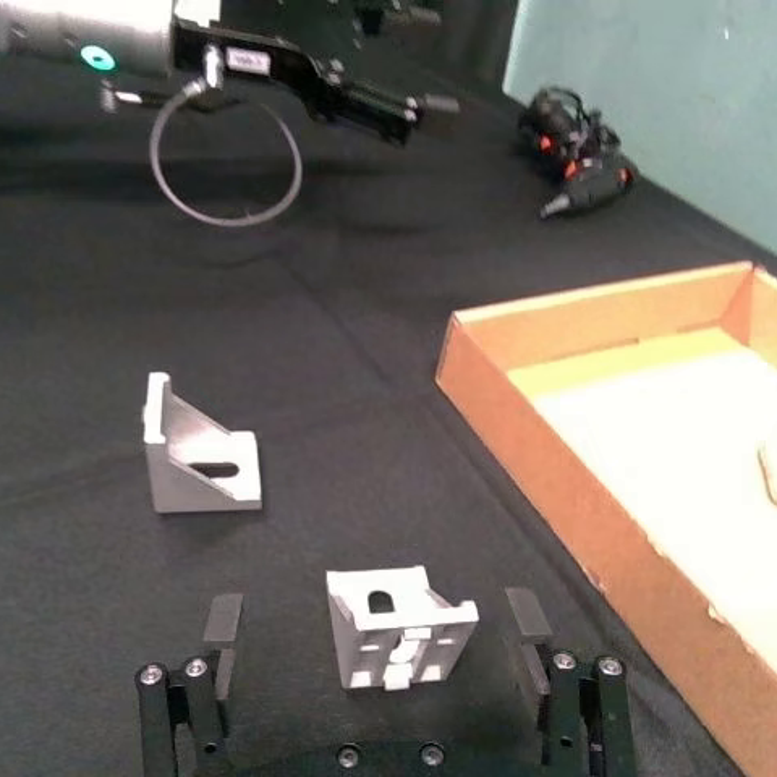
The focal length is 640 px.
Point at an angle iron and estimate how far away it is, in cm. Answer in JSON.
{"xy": [395, 622], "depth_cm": 17.0}
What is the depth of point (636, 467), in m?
0.283
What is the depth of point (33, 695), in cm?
18.4
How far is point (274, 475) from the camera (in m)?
0.257
